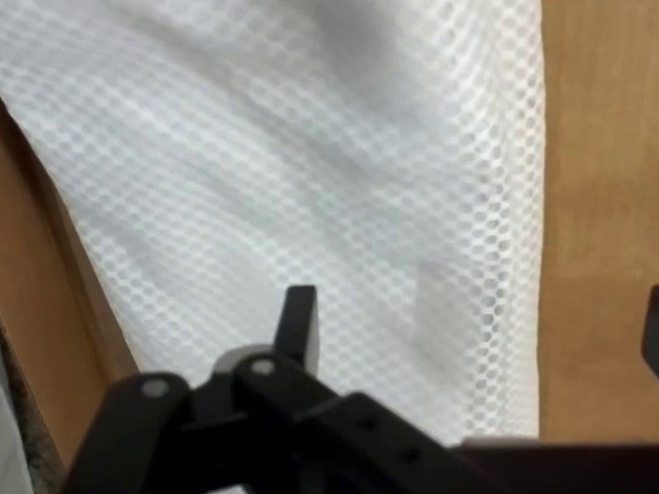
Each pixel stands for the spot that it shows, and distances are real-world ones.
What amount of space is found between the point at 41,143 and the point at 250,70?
0.298 feet

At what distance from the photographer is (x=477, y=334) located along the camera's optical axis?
0.734ft

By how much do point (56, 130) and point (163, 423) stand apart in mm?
160

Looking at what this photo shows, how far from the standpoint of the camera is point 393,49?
0.557 feet

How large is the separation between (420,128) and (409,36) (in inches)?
1.21

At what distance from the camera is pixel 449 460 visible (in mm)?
82

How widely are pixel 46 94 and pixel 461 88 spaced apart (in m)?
0.141

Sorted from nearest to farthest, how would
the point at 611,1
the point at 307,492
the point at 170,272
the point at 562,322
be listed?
the point at 307,492 → the point at 611,1 → the point at 170,272 → the point at 562,322

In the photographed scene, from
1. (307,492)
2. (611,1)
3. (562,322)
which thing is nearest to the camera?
(307,492)

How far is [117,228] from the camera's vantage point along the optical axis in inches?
9.71

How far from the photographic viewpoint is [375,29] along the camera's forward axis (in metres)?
0.168

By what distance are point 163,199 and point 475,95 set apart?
4.76 inches

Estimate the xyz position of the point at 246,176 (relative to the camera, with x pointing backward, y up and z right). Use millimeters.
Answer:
(-220, 25, -29)

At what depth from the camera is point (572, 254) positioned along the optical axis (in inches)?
10.27

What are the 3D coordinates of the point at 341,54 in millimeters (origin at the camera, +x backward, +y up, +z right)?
(-178, 56, 4)

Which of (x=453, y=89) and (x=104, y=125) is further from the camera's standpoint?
(x=104, y=125)

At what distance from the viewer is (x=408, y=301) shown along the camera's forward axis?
0.753 feet

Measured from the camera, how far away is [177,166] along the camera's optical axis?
0.222 meters

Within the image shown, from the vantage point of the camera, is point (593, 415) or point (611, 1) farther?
point (593, 415)

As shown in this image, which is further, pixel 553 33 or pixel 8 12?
pixel 553 33

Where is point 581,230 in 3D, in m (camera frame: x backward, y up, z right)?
(-0.255, 0.007, 0.108)

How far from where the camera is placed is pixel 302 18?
0.174 m

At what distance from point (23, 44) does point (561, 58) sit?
0.184m
